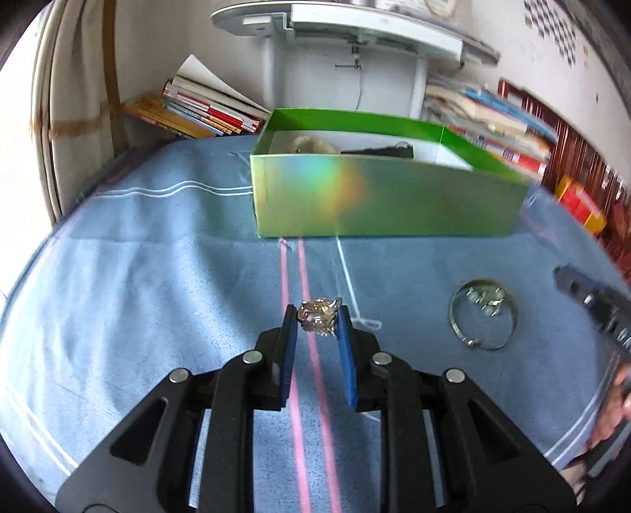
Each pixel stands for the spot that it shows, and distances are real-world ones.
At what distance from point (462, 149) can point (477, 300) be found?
250 mm

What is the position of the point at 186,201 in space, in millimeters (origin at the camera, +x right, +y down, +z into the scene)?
(-140, -53, 234)

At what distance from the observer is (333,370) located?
12.2 centimetres

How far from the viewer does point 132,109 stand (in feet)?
1.040

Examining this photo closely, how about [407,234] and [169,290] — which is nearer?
[169,290]

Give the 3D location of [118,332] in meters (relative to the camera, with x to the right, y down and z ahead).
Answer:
(-0.139, 0.058, 0.122)

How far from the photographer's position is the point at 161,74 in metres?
0.391

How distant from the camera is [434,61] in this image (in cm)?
38.8

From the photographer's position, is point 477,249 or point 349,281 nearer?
point 349,281

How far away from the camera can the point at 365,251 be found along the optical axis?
19.5 cm

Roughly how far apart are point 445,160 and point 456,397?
14.81 inches

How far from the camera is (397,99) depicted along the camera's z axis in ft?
1.675

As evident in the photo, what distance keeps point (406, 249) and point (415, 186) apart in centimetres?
5.6

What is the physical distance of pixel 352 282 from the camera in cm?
17.1

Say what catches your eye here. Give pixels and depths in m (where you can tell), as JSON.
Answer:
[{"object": "green box", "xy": [378, 197], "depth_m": 0.180}, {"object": "silver bangle", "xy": [484, 314]}, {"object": "gold ornate brooch", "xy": [320, 321], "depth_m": 0.117}]

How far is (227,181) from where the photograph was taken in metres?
0.280

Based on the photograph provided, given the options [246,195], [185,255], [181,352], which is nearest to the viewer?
[181,352]

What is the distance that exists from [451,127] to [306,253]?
0.416m
